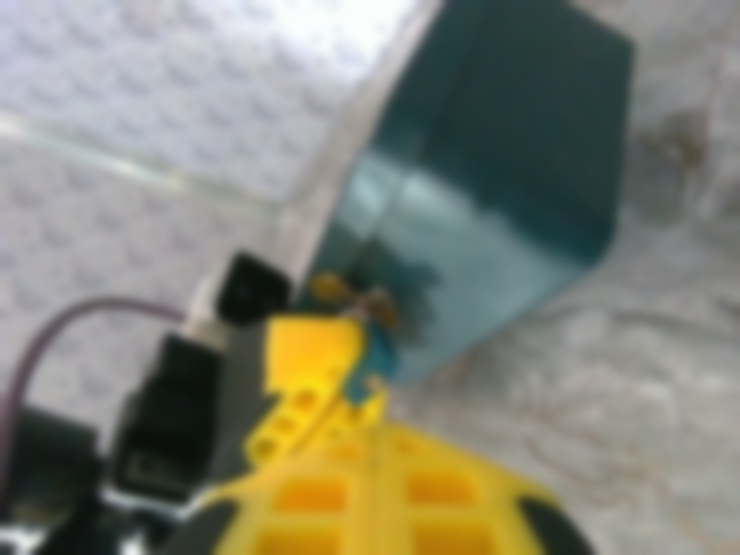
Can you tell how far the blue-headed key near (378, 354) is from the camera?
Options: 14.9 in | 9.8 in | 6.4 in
6.4 in
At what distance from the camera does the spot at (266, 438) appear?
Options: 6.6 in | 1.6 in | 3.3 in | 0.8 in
6.6 in
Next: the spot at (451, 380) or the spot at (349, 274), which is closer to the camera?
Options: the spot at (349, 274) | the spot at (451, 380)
the spot at (349, 274)
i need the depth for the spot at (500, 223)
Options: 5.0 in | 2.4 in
5.0 in
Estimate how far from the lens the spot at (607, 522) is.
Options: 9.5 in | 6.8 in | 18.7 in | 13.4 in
6.8 in
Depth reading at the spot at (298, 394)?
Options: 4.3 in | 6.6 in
6.6 in
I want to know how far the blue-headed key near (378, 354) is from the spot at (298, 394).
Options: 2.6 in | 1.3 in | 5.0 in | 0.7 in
1.3 in
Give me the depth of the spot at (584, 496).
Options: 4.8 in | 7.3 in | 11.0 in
7.3 in
